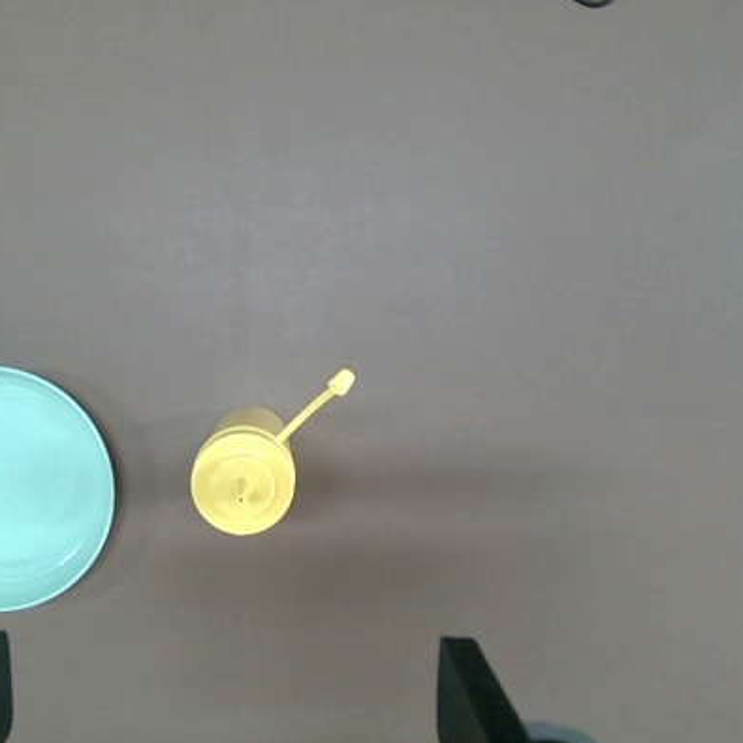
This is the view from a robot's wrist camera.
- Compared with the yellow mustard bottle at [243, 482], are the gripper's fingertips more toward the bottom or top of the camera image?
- The gripper's fingertips are closer to the bottom edge than the yellow mustard bottle at [243, 482].
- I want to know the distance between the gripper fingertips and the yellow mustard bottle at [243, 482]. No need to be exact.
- Estimated at 26 cm.
